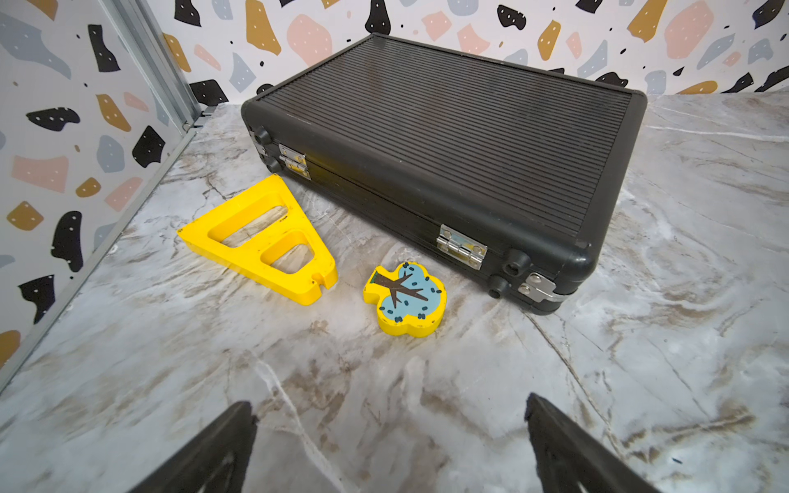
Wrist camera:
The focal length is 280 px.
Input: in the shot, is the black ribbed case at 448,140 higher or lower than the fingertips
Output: In the shot, the black ribbed case at 448,140 appears higher than the fingertips.
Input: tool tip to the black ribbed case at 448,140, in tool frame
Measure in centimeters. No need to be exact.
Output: Getting the fingertips onto the black ribbed case at 448,140 requires moving 4 centimetres right, 7 centimetres up and 16 centimetres forward.
